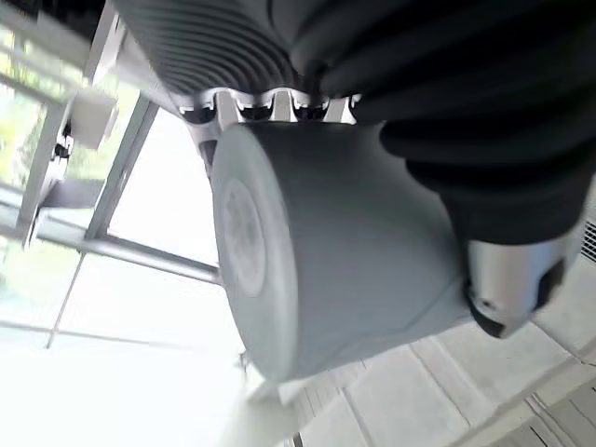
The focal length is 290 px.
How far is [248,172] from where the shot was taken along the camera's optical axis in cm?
8.3

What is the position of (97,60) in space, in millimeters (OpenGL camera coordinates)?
(-722, 633, -1023)

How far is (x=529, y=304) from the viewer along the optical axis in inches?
3.00

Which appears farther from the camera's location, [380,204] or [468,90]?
[380,204]

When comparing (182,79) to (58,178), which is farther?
(58,178)

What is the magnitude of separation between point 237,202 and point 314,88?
40 millimetres

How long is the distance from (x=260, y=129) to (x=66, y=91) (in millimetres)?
1673

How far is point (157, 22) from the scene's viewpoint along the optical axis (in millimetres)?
67

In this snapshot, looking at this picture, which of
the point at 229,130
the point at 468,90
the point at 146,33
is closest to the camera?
the point at 468,90

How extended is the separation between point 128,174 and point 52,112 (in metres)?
1.205

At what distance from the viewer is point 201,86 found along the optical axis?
0.084 meters

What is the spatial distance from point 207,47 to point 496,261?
8.7 cm

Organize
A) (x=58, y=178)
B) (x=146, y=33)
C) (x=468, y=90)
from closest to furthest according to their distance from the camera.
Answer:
(x=468, y=90)
(x=146, y=33)
(x=58, y=178)

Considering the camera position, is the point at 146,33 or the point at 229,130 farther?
the point at 229,130

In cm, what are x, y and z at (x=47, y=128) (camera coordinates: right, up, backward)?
(-94.2, 41.4, -107.7)

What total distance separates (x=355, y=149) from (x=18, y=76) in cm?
172.9

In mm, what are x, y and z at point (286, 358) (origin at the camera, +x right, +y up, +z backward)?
(-4, -31, -77)

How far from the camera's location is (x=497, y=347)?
1545 millimetres

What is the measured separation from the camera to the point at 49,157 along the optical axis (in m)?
1.130

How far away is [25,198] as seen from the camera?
1.176 meters

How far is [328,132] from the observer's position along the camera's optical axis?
0.278ft

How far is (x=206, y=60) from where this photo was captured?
0.074 m

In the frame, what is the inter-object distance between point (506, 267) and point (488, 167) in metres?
0.031
